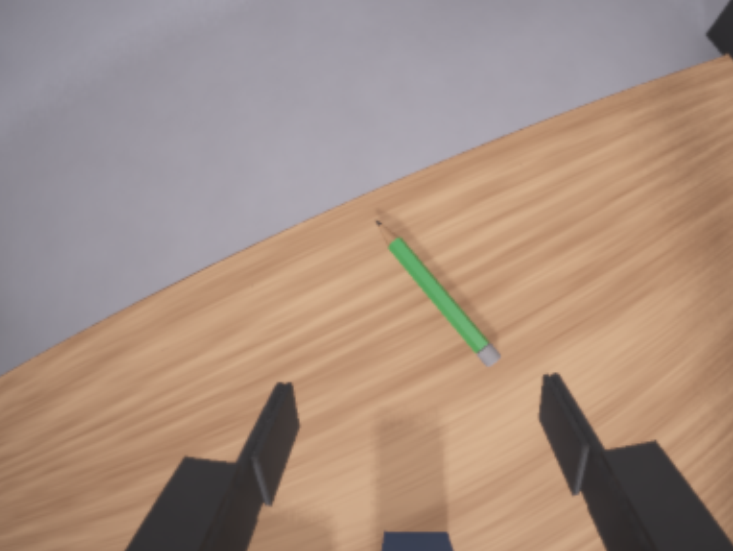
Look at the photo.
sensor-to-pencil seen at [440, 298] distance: 0.233 metres.
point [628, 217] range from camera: 0.244 metres.
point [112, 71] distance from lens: 1.534 metres.
